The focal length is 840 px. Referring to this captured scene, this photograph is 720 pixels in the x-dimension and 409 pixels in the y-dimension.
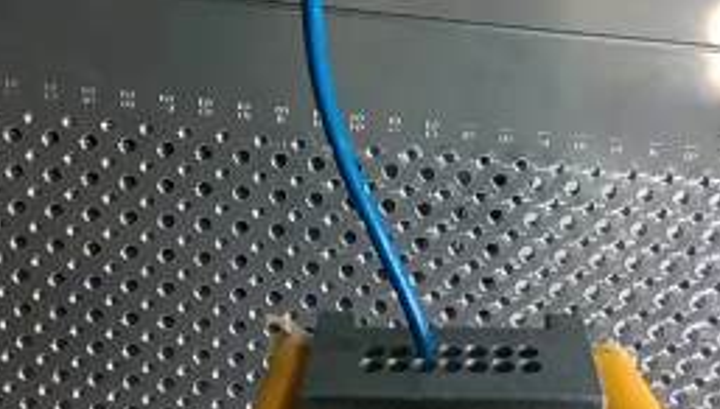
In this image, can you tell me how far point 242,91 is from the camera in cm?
45.1

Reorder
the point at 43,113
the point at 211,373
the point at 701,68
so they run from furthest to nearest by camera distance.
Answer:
the point at 211,373 > the point at 43,113 > the point at 701,68

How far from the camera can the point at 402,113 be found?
0.447 m

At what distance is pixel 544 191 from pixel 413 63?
99 millimetres

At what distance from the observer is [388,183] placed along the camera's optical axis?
458mm

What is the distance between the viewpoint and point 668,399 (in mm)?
479

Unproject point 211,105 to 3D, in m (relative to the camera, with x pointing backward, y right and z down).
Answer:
(-0.455, -0.077, -0.052)

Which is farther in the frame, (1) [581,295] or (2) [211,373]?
(2) [211,373]

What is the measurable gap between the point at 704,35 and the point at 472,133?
0.422 feet

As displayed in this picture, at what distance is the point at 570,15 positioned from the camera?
1.398ft

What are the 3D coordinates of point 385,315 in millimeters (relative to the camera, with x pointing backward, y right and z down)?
(-480, 14, 63)

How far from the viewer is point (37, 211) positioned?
0.478 metres

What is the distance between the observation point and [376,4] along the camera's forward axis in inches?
17.05

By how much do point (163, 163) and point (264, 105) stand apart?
0.209 ft

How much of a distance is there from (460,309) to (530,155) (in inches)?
3.81

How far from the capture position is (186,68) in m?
0.451

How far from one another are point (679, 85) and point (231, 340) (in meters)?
0.284

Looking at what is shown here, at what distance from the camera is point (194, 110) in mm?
456

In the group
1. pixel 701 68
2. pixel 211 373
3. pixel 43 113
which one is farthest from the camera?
pixel 211 373

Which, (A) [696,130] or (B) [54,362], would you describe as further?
(B) [54,362]

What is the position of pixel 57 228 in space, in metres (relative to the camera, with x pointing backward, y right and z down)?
(-0.480, -0.164, 0.014)

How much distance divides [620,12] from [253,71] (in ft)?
0.625

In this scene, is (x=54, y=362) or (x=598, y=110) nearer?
(x=598, y=110)
